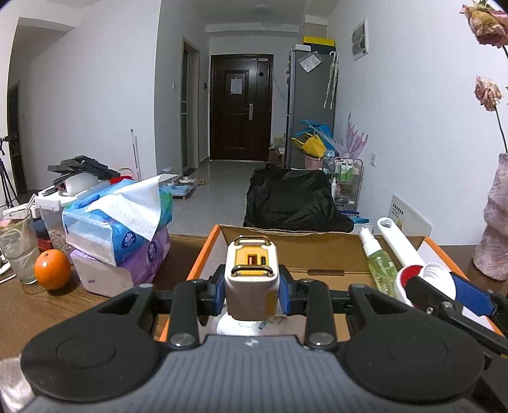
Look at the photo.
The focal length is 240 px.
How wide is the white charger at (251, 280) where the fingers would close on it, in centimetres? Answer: That'd be about 2.9 cm.
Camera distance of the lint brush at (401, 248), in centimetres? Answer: It's 26.4 cm away.
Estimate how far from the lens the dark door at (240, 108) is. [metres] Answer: About 4.158 m from the camera.
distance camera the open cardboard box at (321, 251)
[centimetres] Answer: I'd say 32.6 cm.
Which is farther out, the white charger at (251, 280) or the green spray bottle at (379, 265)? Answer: The green spray bottle is the more distant one.
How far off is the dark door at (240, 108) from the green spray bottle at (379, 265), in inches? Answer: About 173.0 in, straight-line.
